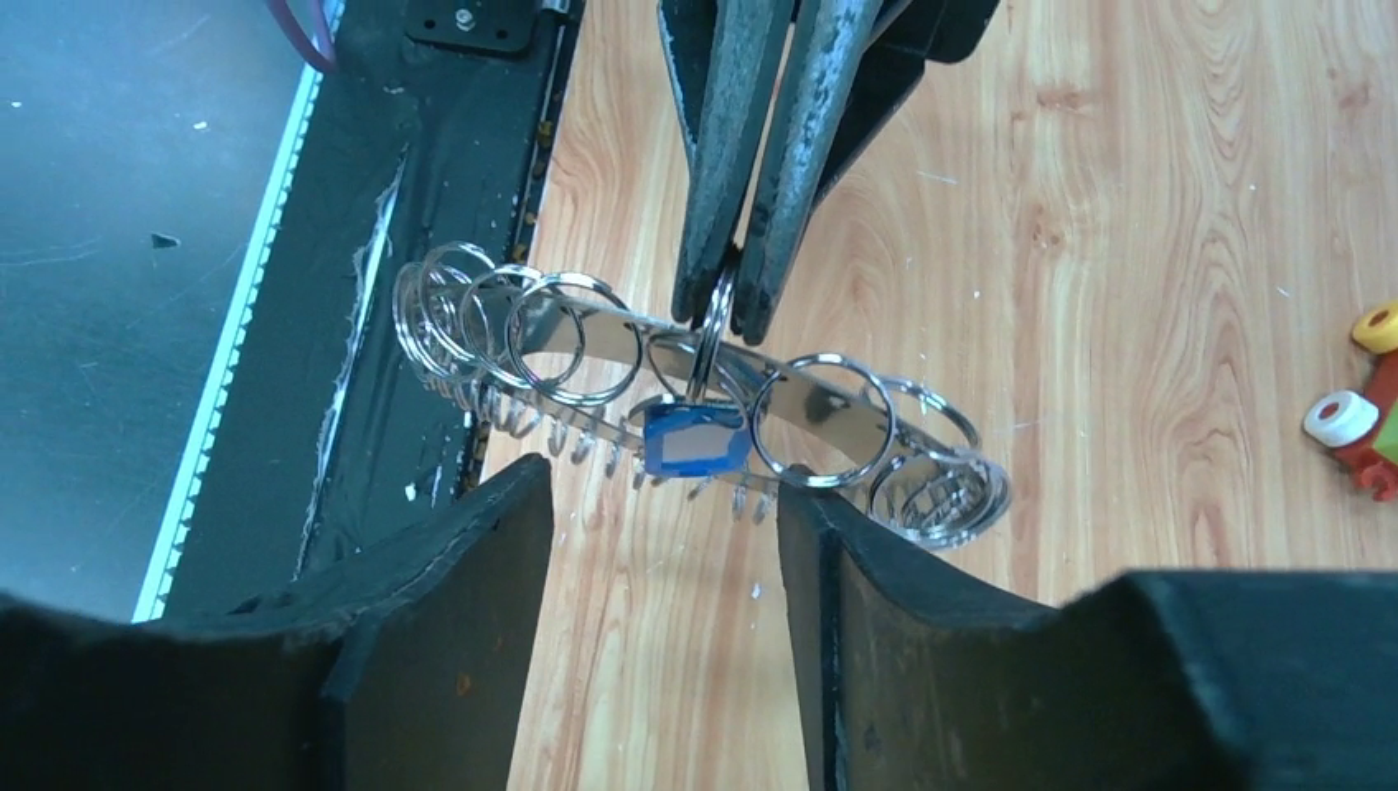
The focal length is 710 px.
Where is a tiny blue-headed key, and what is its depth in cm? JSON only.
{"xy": [696, 435], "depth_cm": 14.8}
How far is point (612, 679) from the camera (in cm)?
31.8
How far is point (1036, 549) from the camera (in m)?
0.343
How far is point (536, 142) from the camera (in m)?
0.383
